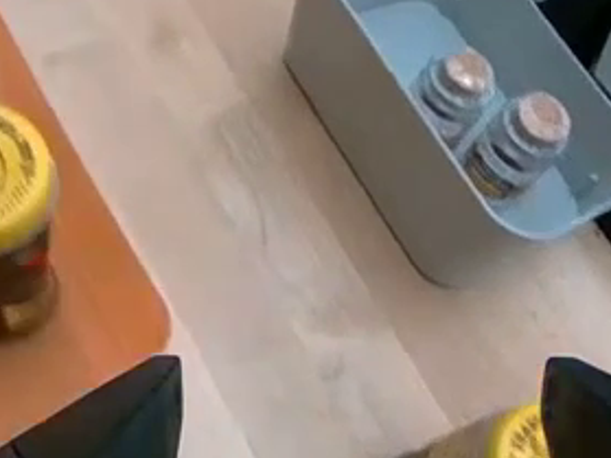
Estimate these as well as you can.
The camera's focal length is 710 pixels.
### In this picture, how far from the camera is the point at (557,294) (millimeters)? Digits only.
399

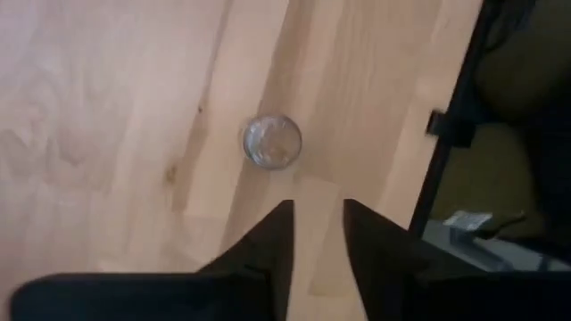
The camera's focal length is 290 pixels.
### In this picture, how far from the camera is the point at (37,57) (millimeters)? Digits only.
198

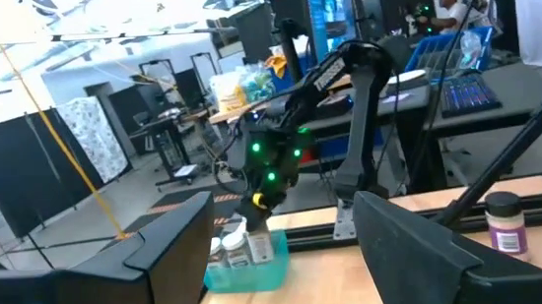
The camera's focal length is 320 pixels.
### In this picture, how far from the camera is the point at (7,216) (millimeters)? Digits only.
4245

